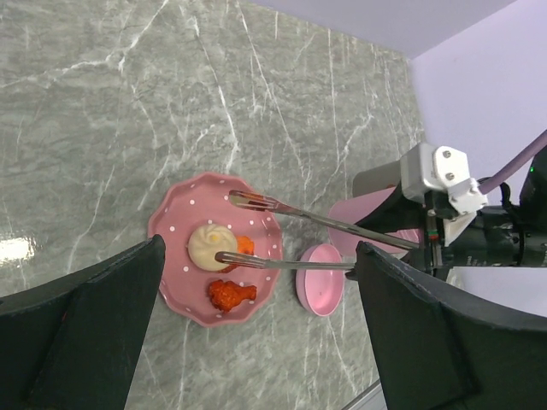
approach-axis distance from the gripper tips to the cream ball located at 209,243: 131 millimeters
the cream ball located at 209,243 lateral side relative to the gripper: left
